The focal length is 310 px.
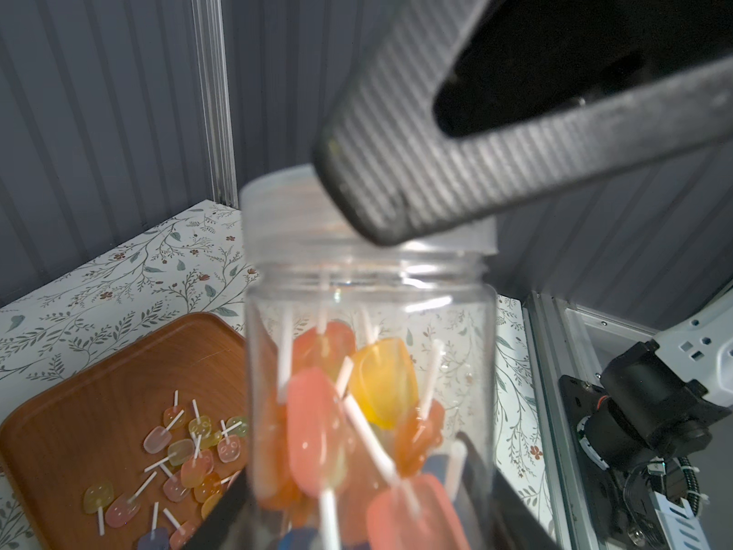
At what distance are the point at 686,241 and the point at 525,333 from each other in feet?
1.01

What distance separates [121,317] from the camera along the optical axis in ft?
1.38

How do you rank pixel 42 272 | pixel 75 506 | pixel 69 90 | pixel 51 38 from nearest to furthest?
pixel 75 506, pixel 51 38, pixel 69 90, pixel 42 272

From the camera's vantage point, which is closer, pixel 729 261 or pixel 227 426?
pixel 227 426

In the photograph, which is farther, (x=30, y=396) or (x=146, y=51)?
(x=146, y=51)

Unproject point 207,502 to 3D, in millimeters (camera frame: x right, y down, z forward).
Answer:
(-144, 192, 278)

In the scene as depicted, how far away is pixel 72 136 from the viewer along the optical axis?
1.406 feet

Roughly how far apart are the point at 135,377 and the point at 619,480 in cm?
57.0

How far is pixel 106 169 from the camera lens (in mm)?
485

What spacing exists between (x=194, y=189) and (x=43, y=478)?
53.1 cm

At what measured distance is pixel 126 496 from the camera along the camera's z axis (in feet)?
0.89

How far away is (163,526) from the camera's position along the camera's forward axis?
26.3cm

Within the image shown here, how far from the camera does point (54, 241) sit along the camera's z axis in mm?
445

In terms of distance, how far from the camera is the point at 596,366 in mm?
515

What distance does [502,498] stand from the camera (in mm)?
66

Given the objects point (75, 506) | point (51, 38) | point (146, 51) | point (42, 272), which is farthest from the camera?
point (146, 51)

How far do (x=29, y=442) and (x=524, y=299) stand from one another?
77.2cm

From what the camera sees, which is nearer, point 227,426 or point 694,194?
point 227,426

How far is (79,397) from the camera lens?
12.99 inches

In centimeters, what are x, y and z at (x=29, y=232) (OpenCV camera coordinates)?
(-45.7, -5.4, 41.4)

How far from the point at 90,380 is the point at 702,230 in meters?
0.90

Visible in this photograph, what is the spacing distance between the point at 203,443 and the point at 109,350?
7.24 inches

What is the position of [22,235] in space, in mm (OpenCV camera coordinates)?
(-459, -49, 409)
